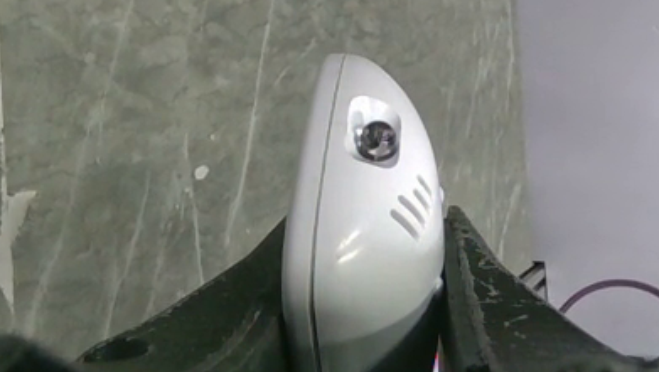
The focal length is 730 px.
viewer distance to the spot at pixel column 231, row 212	30.2 cm
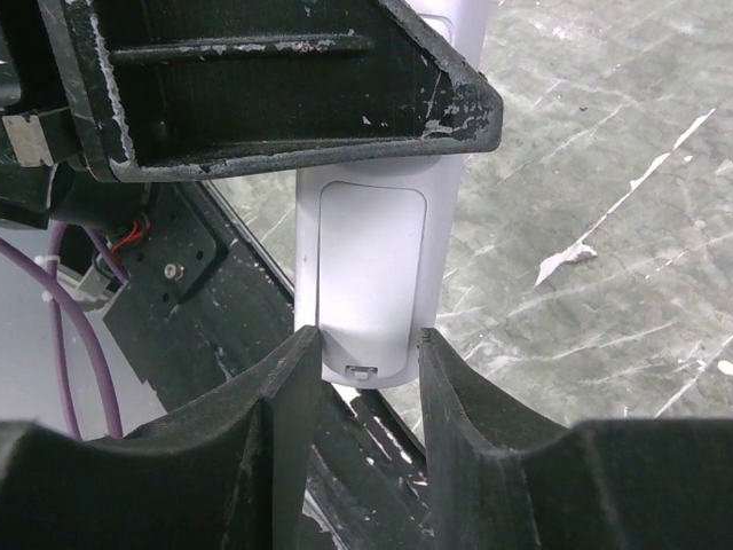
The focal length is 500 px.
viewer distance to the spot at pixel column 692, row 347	21.6 cm
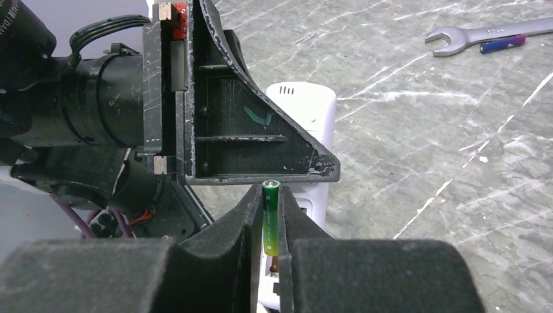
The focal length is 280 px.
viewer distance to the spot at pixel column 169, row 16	14.3 cm
